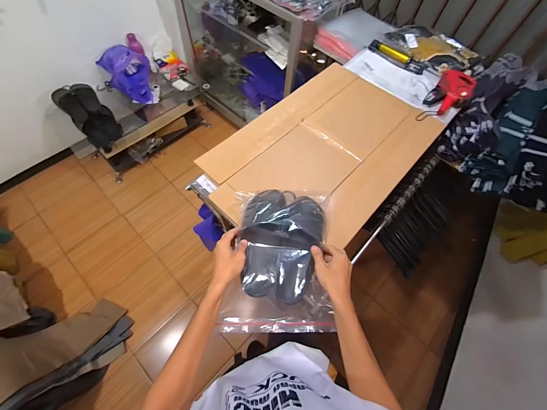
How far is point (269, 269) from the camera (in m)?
0.558
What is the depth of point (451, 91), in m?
0.855
